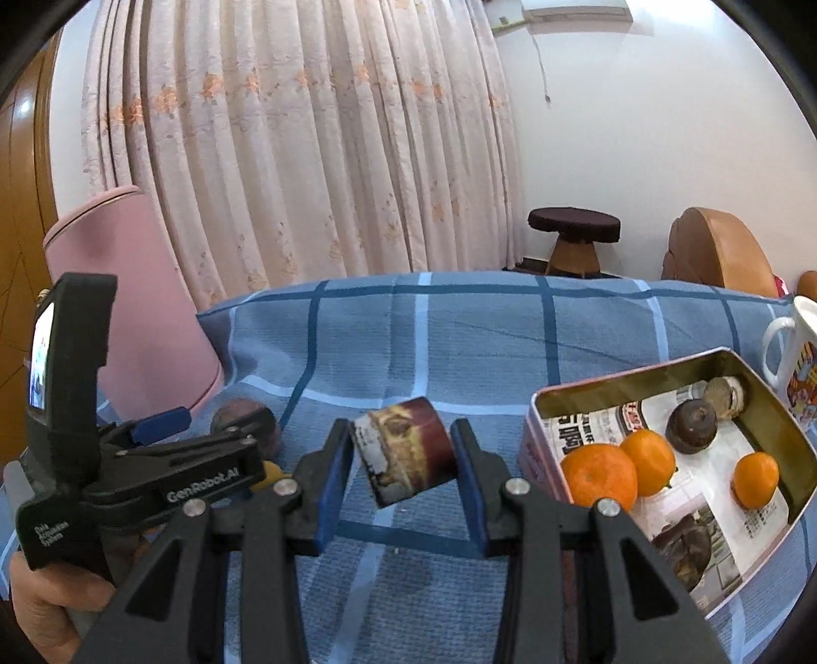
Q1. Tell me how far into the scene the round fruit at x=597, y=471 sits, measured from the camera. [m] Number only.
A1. 0.118

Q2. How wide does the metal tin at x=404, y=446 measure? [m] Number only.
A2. 0.028

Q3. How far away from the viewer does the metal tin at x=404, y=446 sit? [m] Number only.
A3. 0.096

